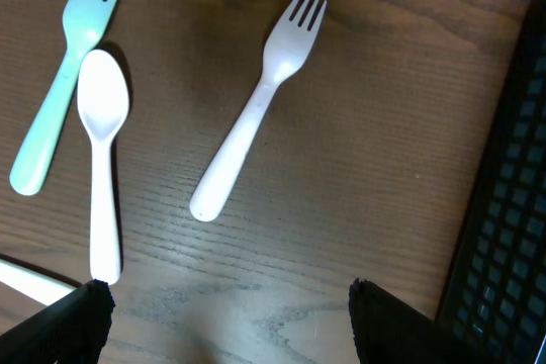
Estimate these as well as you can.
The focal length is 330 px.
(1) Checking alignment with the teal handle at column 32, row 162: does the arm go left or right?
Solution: Left
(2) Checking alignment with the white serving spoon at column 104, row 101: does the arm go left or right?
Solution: Left
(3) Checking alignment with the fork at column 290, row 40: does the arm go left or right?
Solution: Right
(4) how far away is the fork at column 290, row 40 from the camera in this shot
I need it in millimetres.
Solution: About 193 mm
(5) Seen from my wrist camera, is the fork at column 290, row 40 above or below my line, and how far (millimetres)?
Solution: 62 mm up
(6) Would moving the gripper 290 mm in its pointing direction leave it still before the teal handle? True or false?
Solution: False
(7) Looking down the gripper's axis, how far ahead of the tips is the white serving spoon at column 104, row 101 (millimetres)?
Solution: About 136 mm
